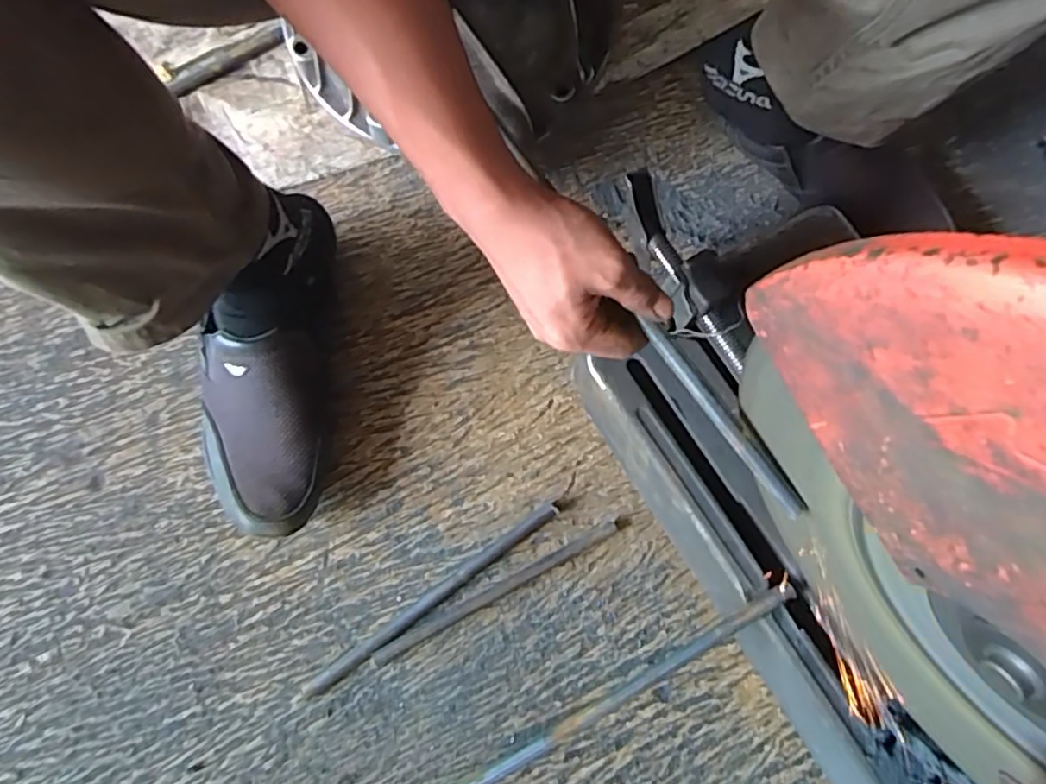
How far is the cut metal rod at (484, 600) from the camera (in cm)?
52.0
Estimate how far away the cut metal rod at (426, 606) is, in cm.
51.9
